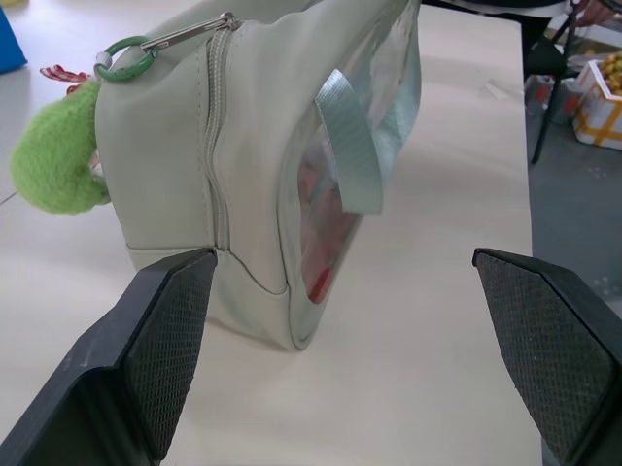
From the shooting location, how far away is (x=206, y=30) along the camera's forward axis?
0.137 metres

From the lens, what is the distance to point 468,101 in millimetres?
446

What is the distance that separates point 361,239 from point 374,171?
102 mm

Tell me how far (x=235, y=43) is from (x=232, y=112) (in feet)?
0.077

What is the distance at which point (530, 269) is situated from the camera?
7.9cm

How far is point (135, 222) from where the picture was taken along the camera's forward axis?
0.530ft

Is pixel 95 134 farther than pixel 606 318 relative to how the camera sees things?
Yes

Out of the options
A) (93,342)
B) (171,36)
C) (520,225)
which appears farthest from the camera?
(520,225)

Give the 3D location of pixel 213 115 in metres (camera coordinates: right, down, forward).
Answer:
(-0.035, -0.042, 0.134)

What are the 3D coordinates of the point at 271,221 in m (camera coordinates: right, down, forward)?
(-0.015, -0.005, 0.143)

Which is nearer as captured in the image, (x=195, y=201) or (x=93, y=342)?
(x=93, y=342)

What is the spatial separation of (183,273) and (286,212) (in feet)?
0.226

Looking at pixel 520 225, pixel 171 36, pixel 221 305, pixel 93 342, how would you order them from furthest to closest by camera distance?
pixel 520 225 > pixel 221 305 > pixel 171 36 > pixel 93 342

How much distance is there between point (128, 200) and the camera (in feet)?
0.509

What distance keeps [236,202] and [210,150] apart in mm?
21

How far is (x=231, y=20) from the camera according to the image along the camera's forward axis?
0.444 feet

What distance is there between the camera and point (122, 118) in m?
0.136

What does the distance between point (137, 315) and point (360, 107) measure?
0.121m

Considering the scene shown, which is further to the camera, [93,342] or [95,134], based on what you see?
[95,134]

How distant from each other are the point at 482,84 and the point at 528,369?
1.595ft

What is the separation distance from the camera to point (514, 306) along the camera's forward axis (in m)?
0.084

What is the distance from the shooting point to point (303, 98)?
134mm

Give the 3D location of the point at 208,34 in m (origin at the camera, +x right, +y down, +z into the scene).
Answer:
(-0.037, -0.072, 0.137)
